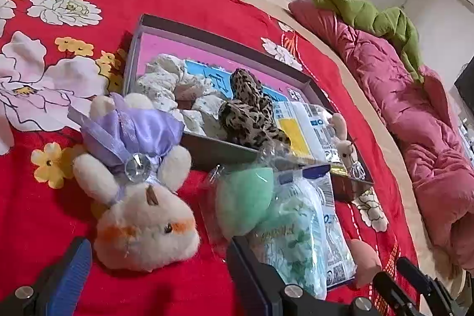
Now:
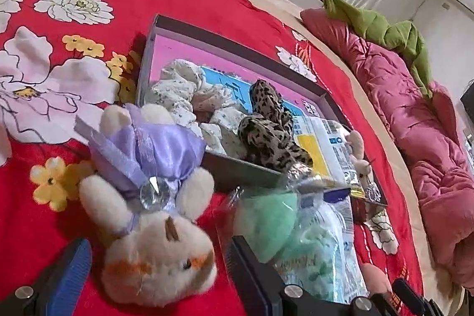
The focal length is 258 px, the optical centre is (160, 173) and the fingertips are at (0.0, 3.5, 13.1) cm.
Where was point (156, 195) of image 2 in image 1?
[139, 169]
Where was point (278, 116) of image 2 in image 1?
[256, 101]
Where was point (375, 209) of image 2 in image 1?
[363, 188]
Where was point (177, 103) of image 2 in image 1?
[159, 92]
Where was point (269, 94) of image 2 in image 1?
[247, 81]
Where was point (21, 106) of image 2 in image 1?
[20, 101]
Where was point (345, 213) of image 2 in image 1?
[325, 188]
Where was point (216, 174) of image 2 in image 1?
[196, 153]
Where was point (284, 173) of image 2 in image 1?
[260, 151]
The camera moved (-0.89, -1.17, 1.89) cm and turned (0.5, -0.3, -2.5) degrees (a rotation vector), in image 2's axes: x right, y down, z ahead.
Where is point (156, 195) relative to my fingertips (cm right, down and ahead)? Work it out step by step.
In image 1: (139, 169)
Lens distortion: small
Without the rotation = (139, 169) rotated by (-0.5, 0.3, 2.5) degrees = (141, 170)
Parallax in y = 170 - 195 = -25 px
Pixels from centre = 170 - 173 = -3 px
Depth = (focal length * move down - pixels from centre * move ahead) / parallax = (258 * (-1.17) - (-3) * 1.89) / (-25) = (-301.86 - (-5.67)) / (-25) = -296.19 / (-25) = 11.8 cm
Right of the camera = (x - centre x) * depth / focal length = (156 - 160) * 11.8 / 258 = -0.2 cm
Down from the camera = (y - centre y) * depth / focal length = (195 - 173) * 11.8 / 258 = 1.0 cm
Offset = (right, down, depth) - fingertips = (-0.2, 1.0, 11.8) - (0.0, 3.5, 13.1) = (-0.2, -2.5, -1.3) cm
Between the fingers? no
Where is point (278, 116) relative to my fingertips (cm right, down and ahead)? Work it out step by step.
In image 1: (256, 101)
Lens distortion: too large to triangulate
Estimated depth ≈ 20.1 cm
Right of the camera ≈ 10.1 cm
Down from the camera ≈ -4.9 cm
Offset = (right, down, depth) - fingertips = (10.1, -4.9, 20.1) - (0.0, 3.5, 13.1) = (10.1, -8.4, 7.0) cm
Between the fingers? no
